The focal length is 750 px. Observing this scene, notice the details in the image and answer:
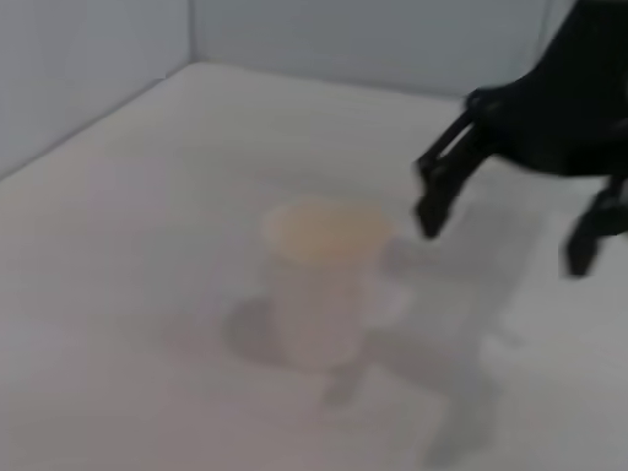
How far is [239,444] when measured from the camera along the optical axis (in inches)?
14.92

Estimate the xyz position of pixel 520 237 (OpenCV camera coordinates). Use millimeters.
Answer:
(158, 1, 572)

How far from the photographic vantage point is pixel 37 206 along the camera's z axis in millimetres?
569

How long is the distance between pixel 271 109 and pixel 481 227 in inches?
10.99

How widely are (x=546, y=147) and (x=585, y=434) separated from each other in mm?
161

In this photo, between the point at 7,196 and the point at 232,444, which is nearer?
the point at 232,444

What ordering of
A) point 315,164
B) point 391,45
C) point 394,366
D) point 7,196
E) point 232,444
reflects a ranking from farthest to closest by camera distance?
point 391,45
point 315,164
point 7,196
point 394,366
point 232,444

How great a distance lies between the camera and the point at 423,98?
81.0 centimetres

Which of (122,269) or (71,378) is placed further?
(122,269)

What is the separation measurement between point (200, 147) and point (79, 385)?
1.027 feet

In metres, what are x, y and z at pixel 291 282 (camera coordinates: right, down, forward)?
(-0.012, 0.025, 0.395)

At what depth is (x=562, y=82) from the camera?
1.130 ft

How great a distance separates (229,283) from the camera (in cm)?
49.7

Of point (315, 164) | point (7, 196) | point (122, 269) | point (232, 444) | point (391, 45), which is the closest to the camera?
point (232, 444)

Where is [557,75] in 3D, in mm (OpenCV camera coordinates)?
(113, -74, 347)

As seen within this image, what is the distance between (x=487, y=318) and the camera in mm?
481

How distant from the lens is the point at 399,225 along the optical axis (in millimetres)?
577

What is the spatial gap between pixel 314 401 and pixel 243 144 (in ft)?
1.11

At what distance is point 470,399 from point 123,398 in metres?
0.19

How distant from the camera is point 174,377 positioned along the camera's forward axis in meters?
0.42

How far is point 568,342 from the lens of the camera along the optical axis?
46.5 cm

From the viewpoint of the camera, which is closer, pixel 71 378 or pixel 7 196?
pixel 71 378

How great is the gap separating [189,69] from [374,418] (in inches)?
21.95
